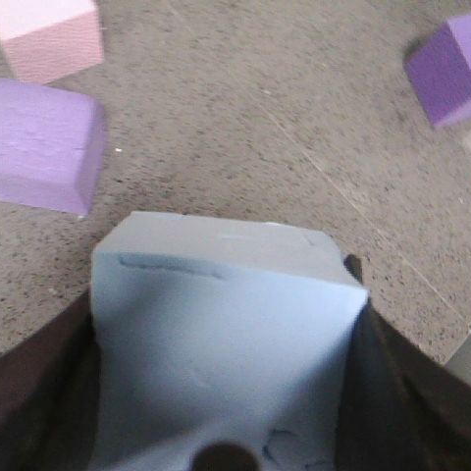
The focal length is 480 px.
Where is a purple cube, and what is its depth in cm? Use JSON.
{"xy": [38, 144], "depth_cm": 27.3}
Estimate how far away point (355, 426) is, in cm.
9.3
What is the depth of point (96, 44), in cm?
33.4
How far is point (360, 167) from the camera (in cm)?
36.7
